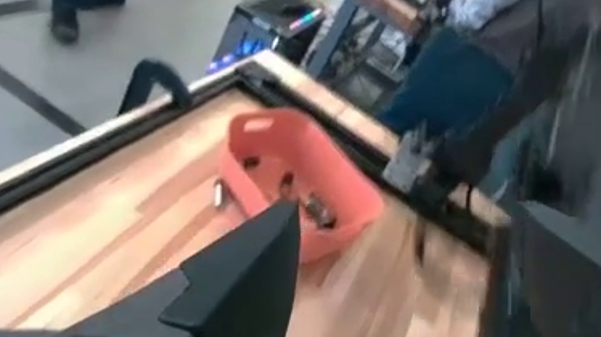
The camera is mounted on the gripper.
[INFO] less depth (the surface at <68, 220> vs the surface at <410, 214>): surface at <68, 220>
[INFO] the surface at <113, 16> observed depth (cm): 258.3
[INFO] distance camera to the surface at <15, 300> (cm): 47.1
[INFO] the surface at <224, 137> distance from the surface at <15, 300> (cm): 34.8
[INFO] more distant: the surface at <224, 137> or the surface at <55, 114>: surface at <55, 114>
[INFO] straight-line distance the surface at <113, 16> to the surface at <410, 214> (cm): 221.4
[INFO] the surface at <37, 0> ↔ the surface at <68, 220> distance (cm): 222.1
[INFO] the surface at <37, 0> depth (cm): 240.7
